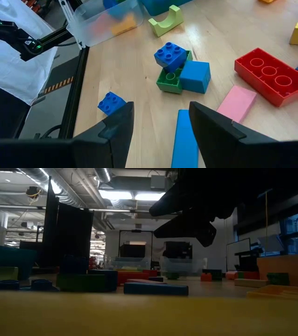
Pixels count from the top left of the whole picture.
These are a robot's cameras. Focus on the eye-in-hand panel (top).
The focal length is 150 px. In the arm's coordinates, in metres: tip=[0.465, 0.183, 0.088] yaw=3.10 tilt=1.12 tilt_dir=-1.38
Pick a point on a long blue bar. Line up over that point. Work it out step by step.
Long blue bar: pixel (185, 139)
Spot straight below the gripper: (187, 141)
Gap right in the image ≈ -0.002 m
Gap up in the image ≈ 0.002 m
Image right, in the arm's axes = (cos(yaw), sin(yaw)) = (cos(3.10), sin(3.10)) = (-0.999, 0.042)
Image up, in the arm's axes = (-sin(yaw), cos(yaw)) = (-0.042, -0.999)
Move = gap right × image right + gap up × image up = -0.002 × (-0.999, 0.042) + 0.002 × (-0.042, -0.999) = (0.002, -0.002) m
Goal = tip + move = (0.465, 0.183) + (0.002, -0.002) = (0.467, 0.181) m
Length of the move = √(0.002² + (-0.002)²) = 0.003 m
Lined up before moving (within 0.02 m)? 0.003 < 0.02, so yes
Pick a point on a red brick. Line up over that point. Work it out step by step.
Red brick: pixel (267, 76)
Spot straight below the gripper: (187, 141)
Gap right in the image ≈ 0.094 m
Gap up in the image ≈ 0.051 m
Image right, in the arm's axes = (cos(yaw), sin(yaw)) = (cos(3.10), sin(3.10)) = (-0.999, 0.042)
Image up, in the arm's axes = (-sin(yaw), cos(yaw)) = (-0.042, -0.999)
Move = gap right × image right + gap up × image up = 0.094 × (-0.999, 0.042) + 0.051 × (-0.042, -0.999) = (-0.096, -0.047) m
Goal = tip + move = (0.465, 0.183) + (-0.096, -0.047) = (0.369, 0.136) m
Length of the move = √((-0.096)² + (-0.047)²) = 0.107 m
Lined up before moving (within 0.02 m)? 0.107 ≥ 0.02, so no
